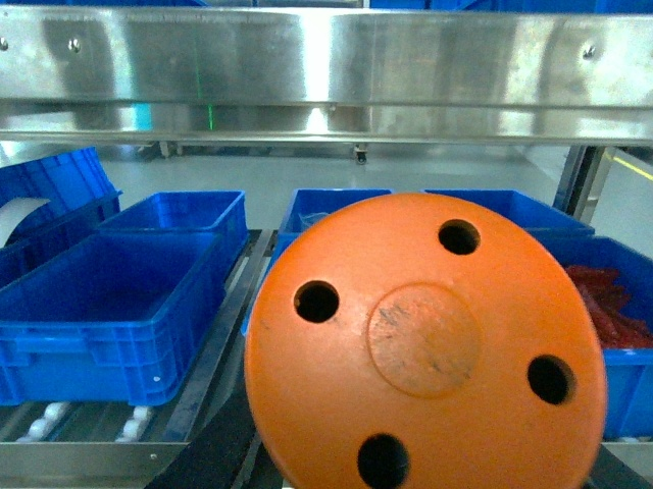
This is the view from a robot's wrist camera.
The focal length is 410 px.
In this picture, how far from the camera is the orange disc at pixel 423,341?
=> Maybe 8 centimeters.
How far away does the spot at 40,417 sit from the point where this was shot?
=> Roughly 69 centimeters.
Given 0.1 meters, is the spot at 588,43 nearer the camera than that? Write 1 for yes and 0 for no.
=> 0
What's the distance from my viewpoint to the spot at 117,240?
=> Its depth is about 99 centimeters.
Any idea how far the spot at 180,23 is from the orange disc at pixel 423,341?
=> About 31 centimeters.
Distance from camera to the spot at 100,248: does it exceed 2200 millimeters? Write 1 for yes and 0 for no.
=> 0
